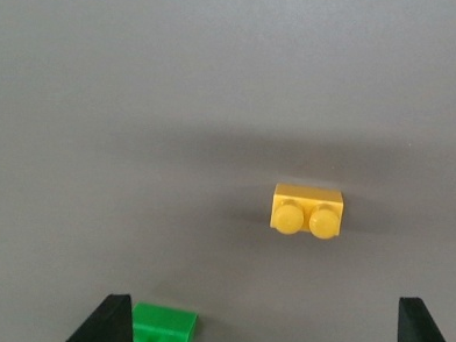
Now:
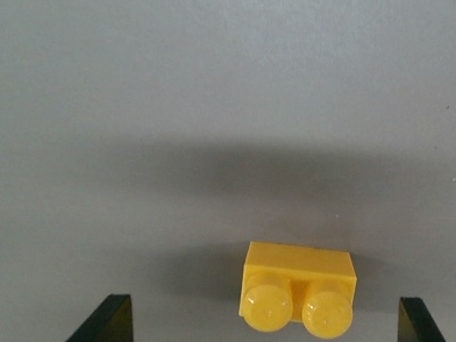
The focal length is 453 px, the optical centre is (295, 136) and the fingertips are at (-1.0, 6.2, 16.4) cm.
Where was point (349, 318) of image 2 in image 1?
[338, 226]
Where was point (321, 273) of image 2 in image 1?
[322, 201]
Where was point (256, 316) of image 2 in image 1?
[281, 224]
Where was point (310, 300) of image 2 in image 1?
[313, 216]
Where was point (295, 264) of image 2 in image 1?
[305, 195]
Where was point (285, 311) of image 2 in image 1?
[298, 222]
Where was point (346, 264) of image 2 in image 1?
[337, 196]
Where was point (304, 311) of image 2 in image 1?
[310, 222]
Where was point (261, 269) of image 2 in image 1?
[284, 197]
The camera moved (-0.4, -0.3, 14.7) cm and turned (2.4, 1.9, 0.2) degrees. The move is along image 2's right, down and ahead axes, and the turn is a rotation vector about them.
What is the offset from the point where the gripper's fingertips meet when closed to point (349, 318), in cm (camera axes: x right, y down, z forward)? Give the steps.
In image 1: (338, 226)
Lens distortion: small
Without the rotation = (338, 226) rotated by (-2.4, -1.9, -0.2) degrees = (324, 246)
Shift in y = 246 - 318 = -72 px
Pixels from centre = 246 - 136 = 110 px
Depth = (focal length * move down - pixels from centre * move ahead) / shift = (453 * (-0.3) - 110 * 14.7) / (-72) = (-135.9 - 1617) / (-72) = -1752.9 / (-72) = 24.3 cm
Right of the camera = (x - centre x) * depth / focal length = (349 - 295) * 24.3 / 453 = 2.9 cm
Down from the camera = (y - centre y) * depth / focal length = (318 - 136) * 24.3 / 453 = 9.8 cm
Offset = (right, down, depth) - fingertips = (2.9, 9.8, 24.3) - (-1.0, 6.2, 16.4) = (3.9, 3.6, 7.9) cm
Between the fingers? no
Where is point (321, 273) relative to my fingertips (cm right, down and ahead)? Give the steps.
In image 1: (322, 201)
Lens distortion: small
Without the rotation = (322, 201) rotated by (-2.4, -1.9, -0.2) degrees = (307, 220)
Shift in y = 220 - 273 = -53 px
Pixels from centre = 220 - 136 = 84 px
Depth = (focal length * move down - pixels from centre * move ahead) / shift = (453 * (-0.3) - 84 * 14.7) / (-53) = (-135.9 - 1234.8) / (-53) = -1370.7 / (-53) = 25.9 cm
Right of the camera = (x - centre x) * depth / focal length = (321 - 295) * 25.9 / 453 = 1.5 cm
Down from the camera = (y - centre y) * depth / focal length = (273 - 136) * 25.9 / 453 = 7.8 cm
Offset = (right, down, depth) - fingertips = (1.5, 7.8, 25.9) - (-1.0, 6.2, 16.4) = (2.5, 1.6, 9.5) cm
Between the fingers? no
